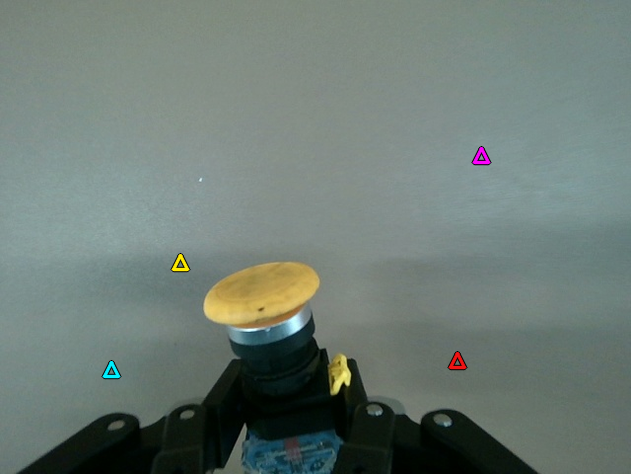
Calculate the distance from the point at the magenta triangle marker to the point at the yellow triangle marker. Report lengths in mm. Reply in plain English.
197 millimetres
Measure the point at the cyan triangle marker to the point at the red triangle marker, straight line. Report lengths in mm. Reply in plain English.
I get 221 millimetres.
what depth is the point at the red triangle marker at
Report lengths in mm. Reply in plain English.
Around 229 millimetres.
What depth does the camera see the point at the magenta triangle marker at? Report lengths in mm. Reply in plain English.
Its depth is about 227 millimetres.
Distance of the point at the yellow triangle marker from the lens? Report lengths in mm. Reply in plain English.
It's about 243 millimetres away.
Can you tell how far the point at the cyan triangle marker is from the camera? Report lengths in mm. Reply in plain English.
About 249 millimetres.
